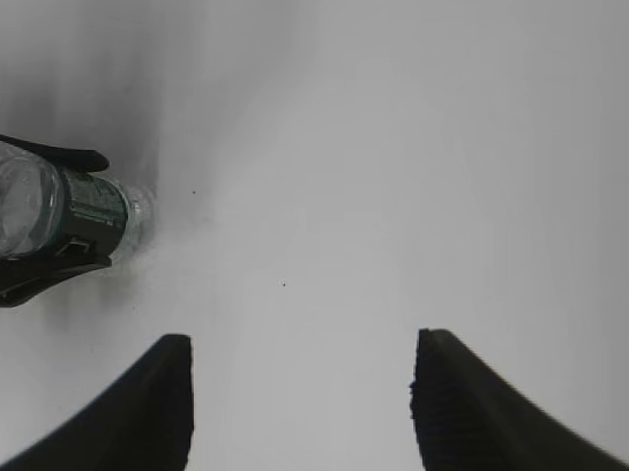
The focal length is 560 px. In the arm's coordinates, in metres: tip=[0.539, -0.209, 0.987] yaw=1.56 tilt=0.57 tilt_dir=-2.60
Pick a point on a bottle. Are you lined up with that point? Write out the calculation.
Bottle: at (10, 204)
Spot straight below the gripper: (417, 318)
Offset right in the image ≈ -0.170 m
Offset up in the image ≈ 0.057 m
Image right, in the arm's axes = (cos(yaw), sin(yaw)) = (cos(1.56), sin(1.56)) = (0.011, 1.000)
Image up, in the arm's axes = (-sin(yaw), cos(yaw)) = (-1.000, 0.011)
Move = offset right * image right + offset up * image up = -0.170 * (0.011, 1.000) + 0.057 * (-1.000, 0.011) = (-0.059, -0.169) m
Target = tip + move = (0.539, -0.209) + (-0.059, -0.169) = (0.480, -0.378) m
Length of the move = sqrt((-0.059)^2 + (-0.169)^2) = 0.179 m
Lined up (within 0.02 m)? 0.179 >= 0.02, so no
